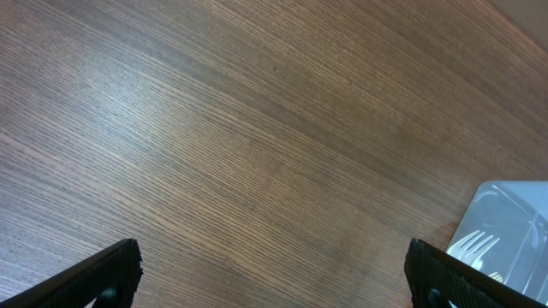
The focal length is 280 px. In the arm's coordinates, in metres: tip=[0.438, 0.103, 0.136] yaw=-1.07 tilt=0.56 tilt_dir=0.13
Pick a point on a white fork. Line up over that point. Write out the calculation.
White fork: at (467, 253)
Spot straight below the gripper: (234, 204)
Error right in the image ≈ 0.245 m
Error up in the image ≈ -0.057 m
Image right, in the arm's axes = (cos(yaw), sin(yaw)) = (cos(-1.07), sin(-1.07)) = (0.480, -0.877)
Image up, in the arm's axes = (-sin(yaw), cos(yaw)) = (0.877, 0.480)
Move = error right · image right + error up · image up = 0.245 · (0.480, -0.877) + (-0.057) · (0.877, 0.480) = (0.068, -0.242) m
New position = tip + move = (0.438, 0.103) + (0.068, -0.242) = (0.506, -0.139) m
Length of the move = √(0.068² + (-0.242)²) = 0.251 m
Already lined up (within 0.02 m)? 0.251 ≥ 0.02, so no
